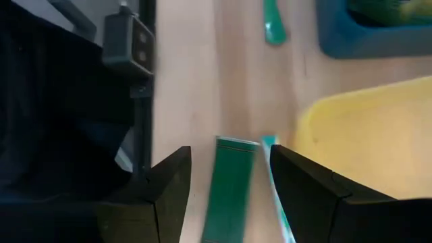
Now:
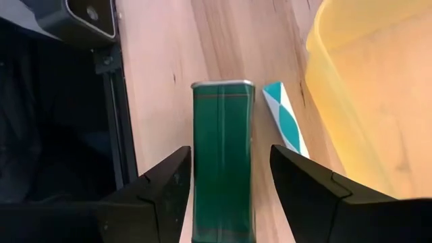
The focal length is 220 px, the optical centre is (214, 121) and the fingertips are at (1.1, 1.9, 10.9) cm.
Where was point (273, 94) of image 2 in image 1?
[268, 142]
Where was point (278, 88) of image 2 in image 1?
[273, 140]
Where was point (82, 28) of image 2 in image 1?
[134, 68]
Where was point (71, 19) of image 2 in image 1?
[129, 63]
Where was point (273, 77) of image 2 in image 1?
[271, 129]
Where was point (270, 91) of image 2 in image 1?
[266, 140]
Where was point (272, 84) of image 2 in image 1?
[269, 134]
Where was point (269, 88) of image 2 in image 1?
[266, 137]
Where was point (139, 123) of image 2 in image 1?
[160, 146]
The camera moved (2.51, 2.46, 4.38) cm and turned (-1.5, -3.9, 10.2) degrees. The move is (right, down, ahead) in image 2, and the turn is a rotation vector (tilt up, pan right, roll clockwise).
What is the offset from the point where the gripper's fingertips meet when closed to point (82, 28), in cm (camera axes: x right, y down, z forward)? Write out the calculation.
Match in image 1: (134, 68)
Lens distortion: small
Without the rotation = (134, 68) rotated by (1.5, 3.9, -10.2) degrees = (142, 77)
Parallax in x = 142 - 82 = 60 px
Pixels from centre = 142 - 214 = -72 px
Depth = (focal length * move right - pixels from centre * move ahead) / parallax = (220 * 2.51 - (-72) * 4.38) / 60 = (552.2 - (-315.36)) / 60 = 867.56 / 60 = 14.5 cm
Right of the camera: about -8.9 cm
Down from the camera: about -6.2 cm
Offset = (right, down, depth) - fingertips = (-8.9, -6.2, 14.5) - (1.1, 1.9, 10.9) = (-10.0, -8.1, 3.6) cm
Between the fingers? no
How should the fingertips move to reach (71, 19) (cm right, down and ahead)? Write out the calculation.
Match in image 1: (129, 63)
Lens distortion: small
Without the rotation = (129, 63) rotated by (1.5, 3.9, -10.2) degrees = (136, 73)
Parallax in x = 136 - 71 = 65 px
Pixels from centre = 136 - 214 = -78 px
Depth = (focal length * move right - pixels from centre * move ahead) / parallax = (220 * 2.51 - (-78) * 4.38) / 65 = (552.2 - (-341.64)) / 65 = 893.84 / 65 = 13.8 cm
Right of the camera: about -9.1 cm
Down from the camera: about -6.5 cm
Offset = (right, down, depth) - fingertips = (-9.1, -6.5, 13.8) - (1.1, 1.9, 10.9) = (-10.2, -8.4, 2.9) cm
Between the fingers? no
